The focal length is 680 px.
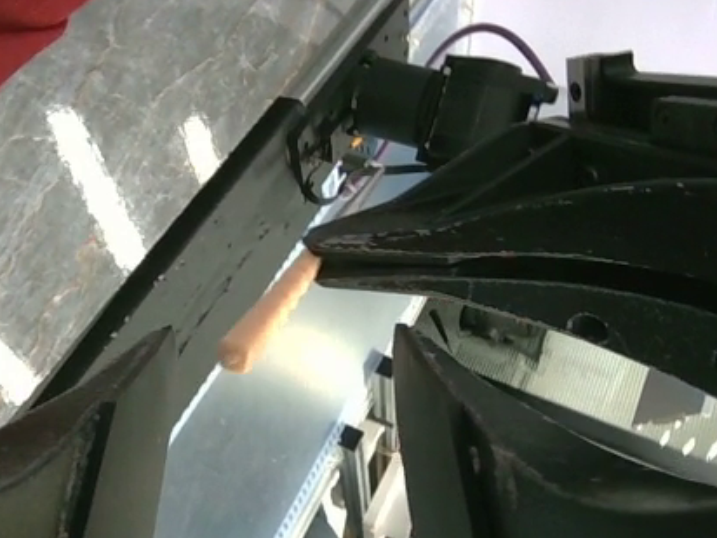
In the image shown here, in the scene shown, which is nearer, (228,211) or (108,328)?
(108,328)

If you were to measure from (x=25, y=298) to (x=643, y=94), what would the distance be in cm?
25.6

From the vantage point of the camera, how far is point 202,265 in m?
0.426

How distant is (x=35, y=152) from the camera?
0.272m

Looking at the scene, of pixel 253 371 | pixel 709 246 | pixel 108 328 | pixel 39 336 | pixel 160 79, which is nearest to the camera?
pixel 709 246

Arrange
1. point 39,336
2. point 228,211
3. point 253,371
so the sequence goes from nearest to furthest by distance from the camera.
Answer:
point 39,336
point 228,211
point 253,371

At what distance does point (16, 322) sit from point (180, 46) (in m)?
0.158

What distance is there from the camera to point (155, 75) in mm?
327

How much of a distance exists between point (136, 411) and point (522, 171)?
0.130 metres

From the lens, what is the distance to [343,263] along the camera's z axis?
200 mm

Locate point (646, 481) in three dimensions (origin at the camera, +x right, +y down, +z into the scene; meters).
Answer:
(0.030, 0.022, 0.075)

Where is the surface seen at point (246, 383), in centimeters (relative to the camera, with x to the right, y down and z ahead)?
(-9.1, 9.3, 54.7)

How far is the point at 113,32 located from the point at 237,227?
18.0cm

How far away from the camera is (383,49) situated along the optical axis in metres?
0.565

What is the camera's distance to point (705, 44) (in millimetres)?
732

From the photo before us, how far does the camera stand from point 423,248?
0.186 m

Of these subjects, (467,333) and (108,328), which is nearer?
(108,328)

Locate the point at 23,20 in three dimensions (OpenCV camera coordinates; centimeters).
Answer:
(-11.1, -8.2, 21.2)

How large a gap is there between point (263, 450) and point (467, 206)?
0.491 metres

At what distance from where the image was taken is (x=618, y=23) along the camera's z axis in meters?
0.752

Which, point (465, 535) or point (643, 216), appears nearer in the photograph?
point (465, 535)

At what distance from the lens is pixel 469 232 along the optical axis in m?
0.180

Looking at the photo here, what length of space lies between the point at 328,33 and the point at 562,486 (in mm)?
460
